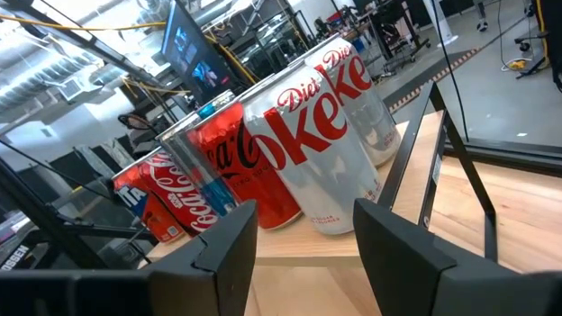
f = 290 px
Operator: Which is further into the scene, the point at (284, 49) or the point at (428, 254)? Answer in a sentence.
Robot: Comparing how far the point at (284, 49) and the point at (428, 254) are from the camera, the farther is the point at (284, 49).
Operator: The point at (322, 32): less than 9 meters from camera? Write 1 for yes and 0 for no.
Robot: 1
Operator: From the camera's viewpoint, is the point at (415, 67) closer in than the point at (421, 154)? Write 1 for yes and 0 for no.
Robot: 0
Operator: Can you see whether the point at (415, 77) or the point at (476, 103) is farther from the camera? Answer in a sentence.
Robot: Of the two, the point at (415, 77) and the point at (476, 103), the farther is the point at (415, 77).
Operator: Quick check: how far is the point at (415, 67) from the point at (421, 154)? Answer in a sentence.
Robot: The point at (415, 67) and the point at (421, 154) are 4.20 meters apart.
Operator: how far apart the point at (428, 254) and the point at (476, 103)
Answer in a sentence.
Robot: The Euclidean distance from the point at (428, 254) to the point at (476, 103) measures 2.83 meters.
